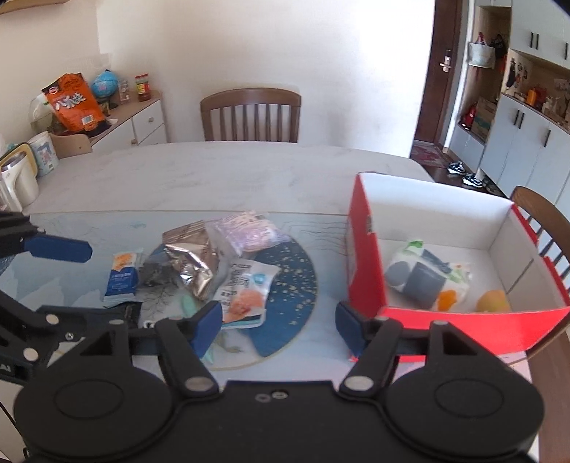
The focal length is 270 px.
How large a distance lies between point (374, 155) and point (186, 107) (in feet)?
3.278

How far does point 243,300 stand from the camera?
296 mm

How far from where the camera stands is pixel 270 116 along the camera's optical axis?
3.922ft

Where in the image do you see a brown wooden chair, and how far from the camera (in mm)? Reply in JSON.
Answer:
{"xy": [250, 97], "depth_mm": 1099}

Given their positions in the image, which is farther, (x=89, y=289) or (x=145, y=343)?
(x=89, y=289)

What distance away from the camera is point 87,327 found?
0.113 m

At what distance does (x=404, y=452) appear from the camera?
33 millimetres

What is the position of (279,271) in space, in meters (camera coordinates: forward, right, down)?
(0.353, -0.007, 0.053)

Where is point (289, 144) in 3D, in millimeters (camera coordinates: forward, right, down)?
(658, 11, -218)

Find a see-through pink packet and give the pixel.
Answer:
[250,230]

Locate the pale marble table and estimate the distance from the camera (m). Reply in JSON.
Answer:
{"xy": [228, 169], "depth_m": 0.561}

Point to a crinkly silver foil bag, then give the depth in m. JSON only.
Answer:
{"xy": [188, 263], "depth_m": 0.310}

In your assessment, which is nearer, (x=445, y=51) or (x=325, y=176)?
(x=325, y=176)

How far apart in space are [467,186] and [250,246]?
2.566m

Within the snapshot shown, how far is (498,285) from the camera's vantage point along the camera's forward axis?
32.8 cm

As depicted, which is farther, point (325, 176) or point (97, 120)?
point (97, 120)

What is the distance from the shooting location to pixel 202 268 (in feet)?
1.034

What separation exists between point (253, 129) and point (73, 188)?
89.0cm

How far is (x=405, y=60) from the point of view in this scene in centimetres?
98.9

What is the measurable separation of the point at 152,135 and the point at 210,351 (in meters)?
1.167

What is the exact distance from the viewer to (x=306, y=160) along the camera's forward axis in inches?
23.45
